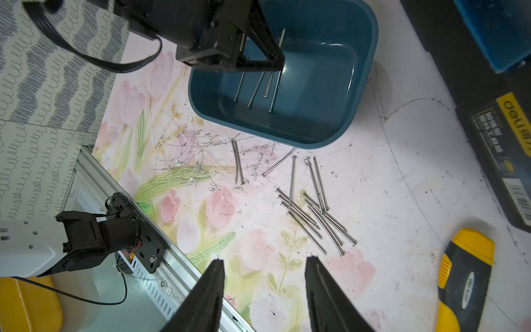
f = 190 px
Looking at the wrist camera feed, what's the up/down separation between the yellow-and-black utility knife located at (466, 282) and the gripper's pointing line?
10.0cm down
how far should the hand go to the side and up or down to be in front of the teal storage box located at (365, 71)
10.5cm right, 8.0cm up
Please say whether the yellow-and-black utility knife located at (466, 282) lies to the right of the robot's hand.
yes
